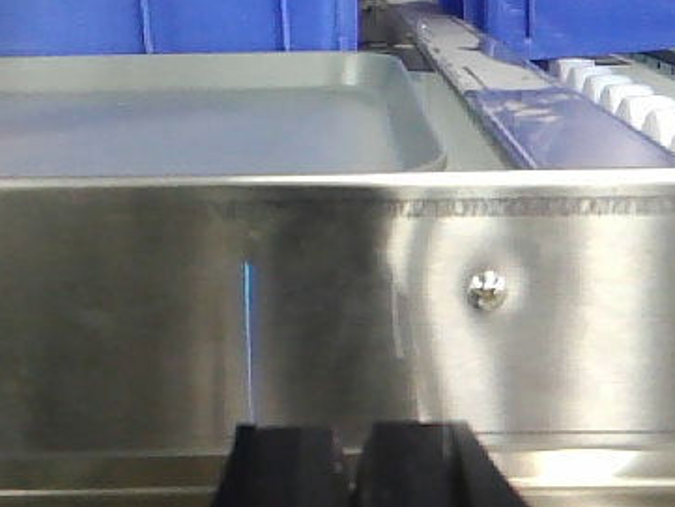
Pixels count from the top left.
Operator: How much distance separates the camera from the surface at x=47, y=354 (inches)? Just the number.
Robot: 8.2
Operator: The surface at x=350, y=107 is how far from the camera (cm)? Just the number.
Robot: 39.0
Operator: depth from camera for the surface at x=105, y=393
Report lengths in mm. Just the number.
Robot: 210
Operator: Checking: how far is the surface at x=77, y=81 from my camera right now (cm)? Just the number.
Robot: 43.5
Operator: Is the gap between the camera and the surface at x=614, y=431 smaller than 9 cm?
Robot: No.
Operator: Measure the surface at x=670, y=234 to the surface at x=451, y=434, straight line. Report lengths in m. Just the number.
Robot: 0.110
